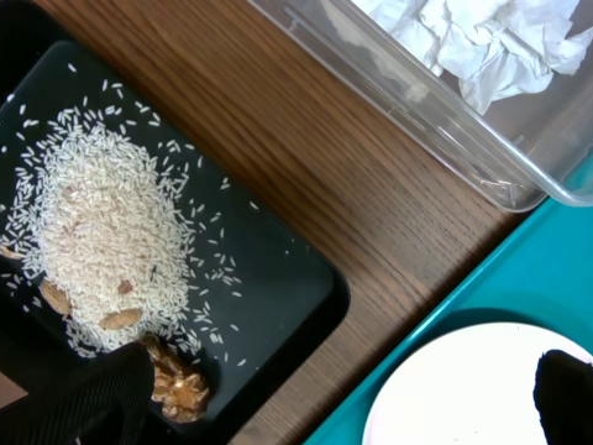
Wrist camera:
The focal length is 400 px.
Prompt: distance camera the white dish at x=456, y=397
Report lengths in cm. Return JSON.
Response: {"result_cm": 29.2}

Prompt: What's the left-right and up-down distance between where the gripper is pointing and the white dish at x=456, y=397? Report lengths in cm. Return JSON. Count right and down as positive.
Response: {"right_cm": 8.1, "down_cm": 17.0}

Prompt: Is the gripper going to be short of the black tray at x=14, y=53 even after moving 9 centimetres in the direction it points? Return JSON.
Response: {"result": true}

